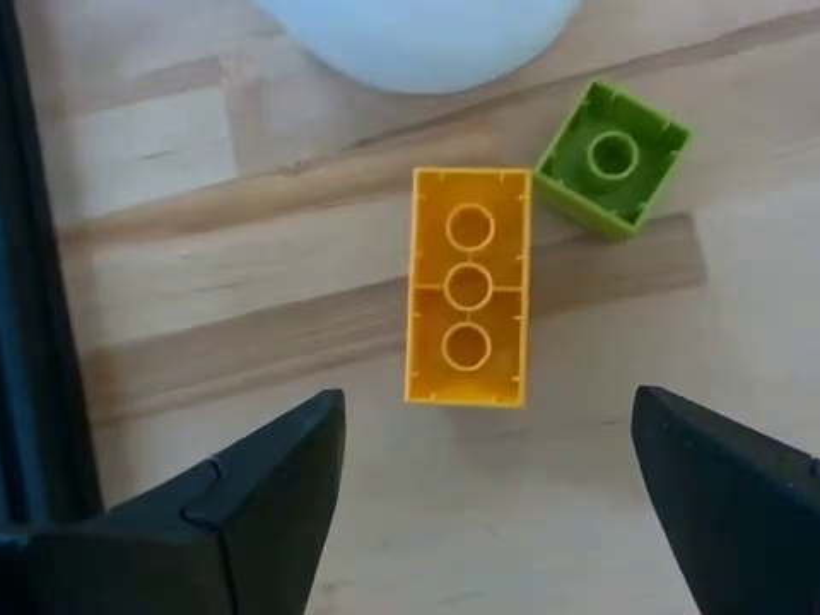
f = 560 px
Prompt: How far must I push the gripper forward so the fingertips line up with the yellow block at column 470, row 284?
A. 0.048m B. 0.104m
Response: A.

